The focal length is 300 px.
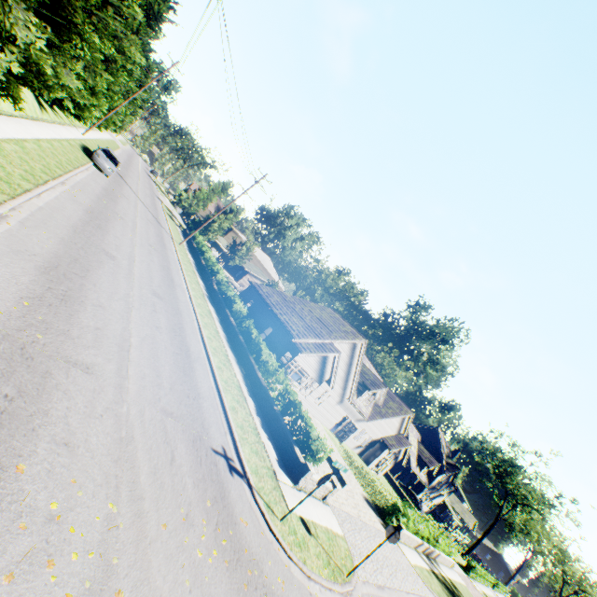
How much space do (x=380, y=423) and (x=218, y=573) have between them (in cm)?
2987

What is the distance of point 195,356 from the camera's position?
42.4ft

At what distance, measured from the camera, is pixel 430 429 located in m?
51.9

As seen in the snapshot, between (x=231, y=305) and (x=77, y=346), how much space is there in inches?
745

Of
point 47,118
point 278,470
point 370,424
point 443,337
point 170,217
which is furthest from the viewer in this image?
point 443,337

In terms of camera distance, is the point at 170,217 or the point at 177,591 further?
the point at 170,217

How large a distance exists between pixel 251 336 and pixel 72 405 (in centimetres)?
1484

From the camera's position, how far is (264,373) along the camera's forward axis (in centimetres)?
1759

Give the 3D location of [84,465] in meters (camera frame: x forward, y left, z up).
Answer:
(5.03, 3.61, -2.80)

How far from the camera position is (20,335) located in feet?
19.2

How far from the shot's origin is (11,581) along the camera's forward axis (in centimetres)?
332

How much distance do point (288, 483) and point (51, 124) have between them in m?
27.5

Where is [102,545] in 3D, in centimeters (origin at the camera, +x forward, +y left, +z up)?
(437, 288, -361)

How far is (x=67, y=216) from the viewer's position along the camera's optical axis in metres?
12.0

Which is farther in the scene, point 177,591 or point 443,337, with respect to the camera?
point 443,337

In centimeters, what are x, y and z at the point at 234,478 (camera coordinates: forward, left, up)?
(868, 186, -522)

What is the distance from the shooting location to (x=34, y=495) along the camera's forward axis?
4.10 meters

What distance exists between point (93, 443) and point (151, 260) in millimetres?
14420

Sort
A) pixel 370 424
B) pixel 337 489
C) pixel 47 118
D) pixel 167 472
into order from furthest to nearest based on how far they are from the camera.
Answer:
pixel 370 424
pixel 47 118
pixel 337 489
pixel 167 472

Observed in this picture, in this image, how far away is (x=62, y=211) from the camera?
11938 millimetres

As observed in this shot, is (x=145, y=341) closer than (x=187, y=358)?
Yes

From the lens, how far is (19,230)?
841 centimetres

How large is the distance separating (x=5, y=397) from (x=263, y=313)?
69.0 ft
